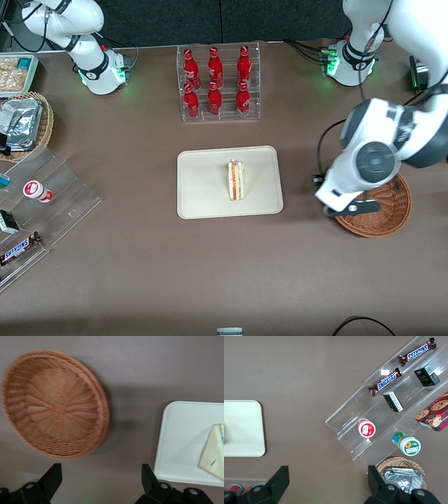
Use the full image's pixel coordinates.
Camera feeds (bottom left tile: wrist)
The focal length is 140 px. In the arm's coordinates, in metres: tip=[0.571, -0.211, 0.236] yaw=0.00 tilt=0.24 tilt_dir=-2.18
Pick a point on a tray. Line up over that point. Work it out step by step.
Tray: pixel (178, 441)
Spot straight below the gripper: (119, 411)
Offset right in the image: about 0.172 m
Offset up in the image: about -0.086 m
Image right, in the arm's axes = (cos(yaw), sin(yaw)) = (cos(0.00), sin(0.00)) = (1.000, 0.000)
Image up, in the arm's axes = (-sin(yaw), cos(yaw)) = (0.000, 1.000)
Move = offset right * image right + offset up * image up = 0.172 * (1.000, 0.000) + (-0.086) * (0.000, 1.000) = (0.172, -0.086) m
Goal = tip + move = (0.571, -0.211) + (0.172, -0.086) = (0.743, -0.297) m
Distance to move = sqrt(0.172^2 + (-0.086)^2) = 0.192 m
Lined up to begin with (within 0.02 m)? 0.192 >= 0.02, so no
